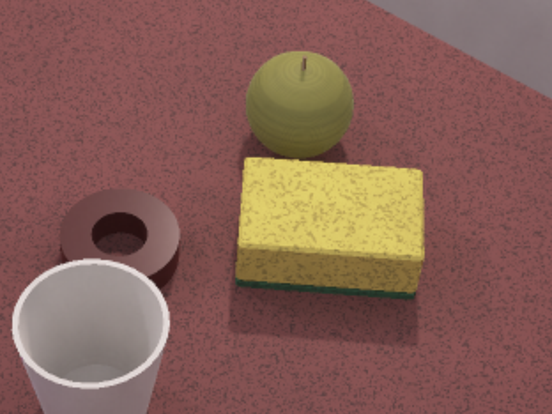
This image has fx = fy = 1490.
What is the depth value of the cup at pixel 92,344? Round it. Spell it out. Thirty-one inches
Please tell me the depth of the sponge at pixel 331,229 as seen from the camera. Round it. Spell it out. Thirty-three inches
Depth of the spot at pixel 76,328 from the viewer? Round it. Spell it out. Thirty-one inches
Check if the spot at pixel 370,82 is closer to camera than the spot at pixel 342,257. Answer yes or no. No
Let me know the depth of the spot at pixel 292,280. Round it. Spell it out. Thirty-three inches
